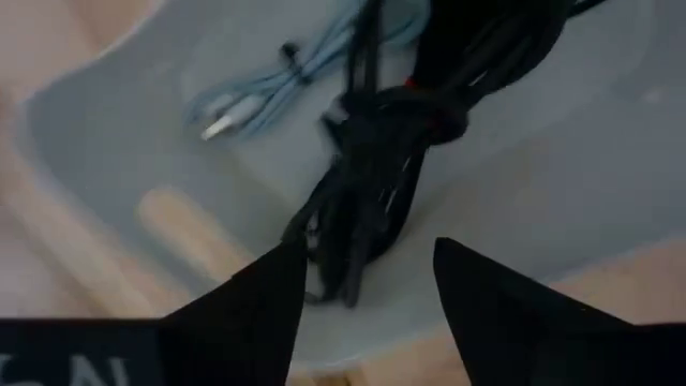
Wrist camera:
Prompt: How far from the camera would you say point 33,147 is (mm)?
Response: 196

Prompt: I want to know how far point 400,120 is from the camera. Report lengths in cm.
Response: 11.5

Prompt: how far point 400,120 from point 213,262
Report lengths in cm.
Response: 16.8

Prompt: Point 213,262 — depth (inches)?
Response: 8.9

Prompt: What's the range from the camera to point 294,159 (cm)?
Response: 18.2

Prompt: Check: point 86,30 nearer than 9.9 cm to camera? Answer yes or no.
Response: No.

